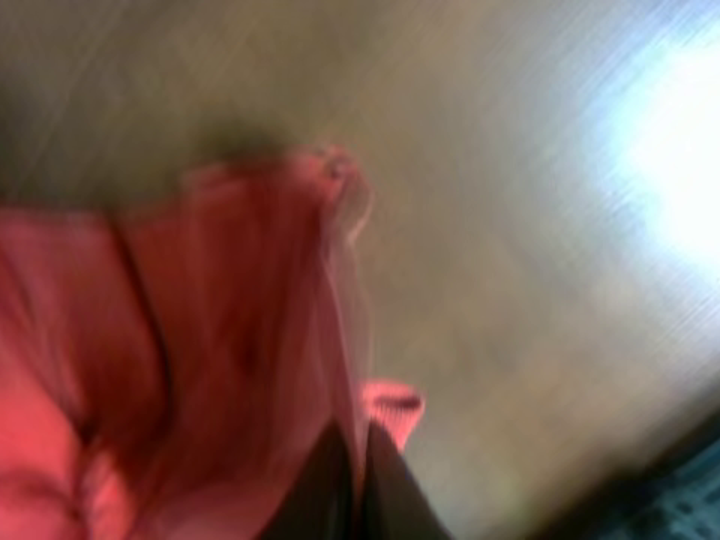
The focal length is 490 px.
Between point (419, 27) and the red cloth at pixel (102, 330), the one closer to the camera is point (419, 27).
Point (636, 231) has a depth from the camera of 229 mm.
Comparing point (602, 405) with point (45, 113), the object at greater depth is point (602, 405).
